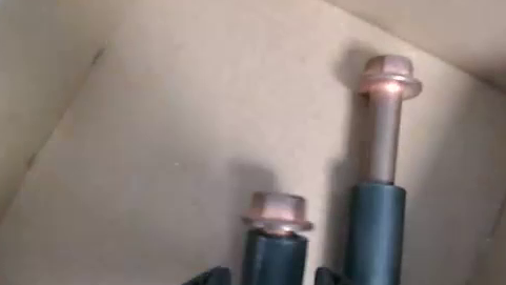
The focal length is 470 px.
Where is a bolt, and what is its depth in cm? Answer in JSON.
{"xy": [388, 85], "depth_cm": 14.4}
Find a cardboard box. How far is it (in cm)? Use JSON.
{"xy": [128, 85], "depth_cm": 15.7}
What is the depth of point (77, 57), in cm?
14.1
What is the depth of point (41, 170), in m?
0.152
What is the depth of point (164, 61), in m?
0.158
